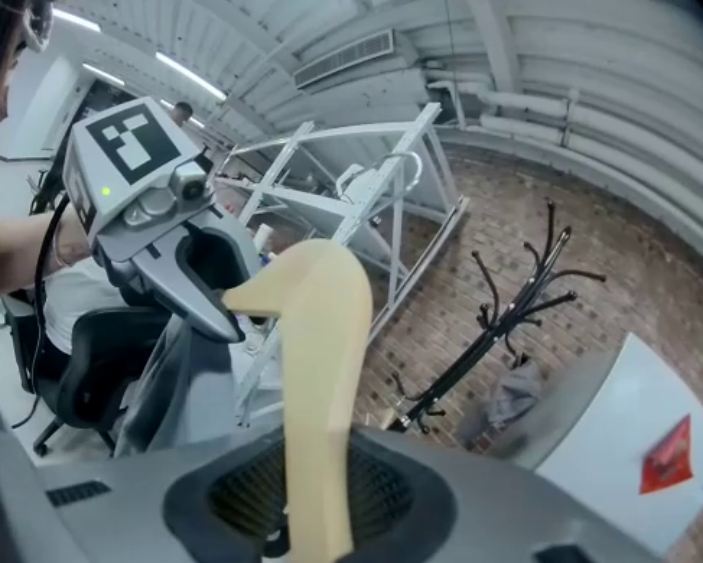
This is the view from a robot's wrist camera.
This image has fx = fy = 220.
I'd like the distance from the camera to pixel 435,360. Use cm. Its depth is about 107.3 cm.
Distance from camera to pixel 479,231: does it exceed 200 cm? no
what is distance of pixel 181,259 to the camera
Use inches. Its depth is about 5.0 in.
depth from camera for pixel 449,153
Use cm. Its depth is about 147.2 cm.
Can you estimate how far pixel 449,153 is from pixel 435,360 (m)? Just about 1.416 m.
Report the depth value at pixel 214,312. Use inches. Looks like 5.0 in.
